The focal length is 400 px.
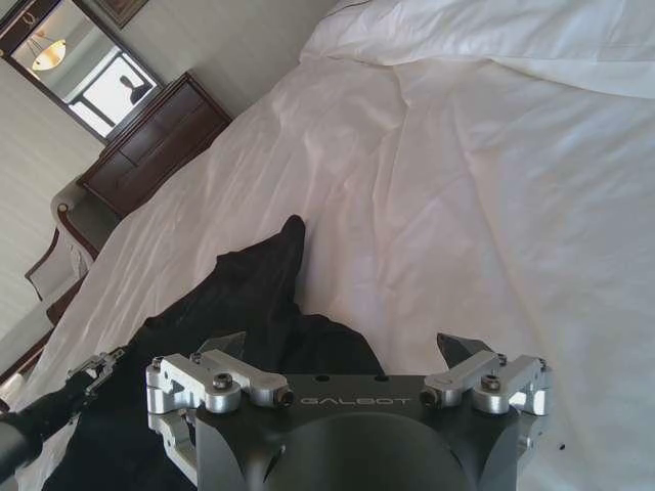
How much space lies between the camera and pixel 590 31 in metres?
0.362

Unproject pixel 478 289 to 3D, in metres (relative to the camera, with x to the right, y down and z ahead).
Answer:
(0.120, 0.032, 0.309)

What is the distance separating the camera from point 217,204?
0.905m

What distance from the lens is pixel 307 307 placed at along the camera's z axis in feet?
1.454

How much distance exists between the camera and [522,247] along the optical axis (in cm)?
30.6

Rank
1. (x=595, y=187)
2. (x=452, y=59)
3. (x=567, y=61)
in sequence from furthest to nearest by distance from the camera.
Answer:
1. (x=452, y=59)
2. (x=567, y=61)
3. (x=595, y=187)

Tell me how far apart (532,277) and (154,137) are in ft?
10.063

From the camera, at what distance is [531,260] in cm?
29.4

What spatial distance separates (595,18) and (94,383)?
0.684 m

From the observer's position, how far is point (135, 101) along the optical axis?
10.456ft

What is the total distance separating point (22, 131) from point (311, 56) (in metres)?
2.871

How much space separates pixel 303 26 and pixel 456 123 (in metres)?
3.287

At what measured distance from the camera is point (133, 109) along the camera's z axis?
320.5cm

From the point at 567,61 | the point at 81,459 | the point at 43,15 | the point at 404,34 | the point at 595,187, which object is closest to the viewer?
the point at 595,187

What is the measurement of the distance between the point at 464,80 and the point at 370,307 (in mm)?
341

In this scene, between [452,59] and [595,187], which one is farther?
[452,59]

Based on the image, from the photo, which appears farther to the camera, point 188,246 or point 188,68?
point 188,68

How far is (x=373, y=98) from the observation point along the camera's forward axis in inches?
27.79

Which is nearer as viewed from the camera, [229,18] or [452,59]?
[452,59]

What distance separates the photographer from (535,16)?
16.50 inches

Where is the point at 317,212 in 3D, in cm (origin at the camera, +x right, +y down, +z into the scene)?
(-0.8, -5.3, 57.5)

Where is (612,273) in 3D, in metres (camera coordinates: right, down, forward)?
(0.182, 0.016, 0.250)

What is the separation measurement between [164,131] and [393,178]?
283.3 centimetres
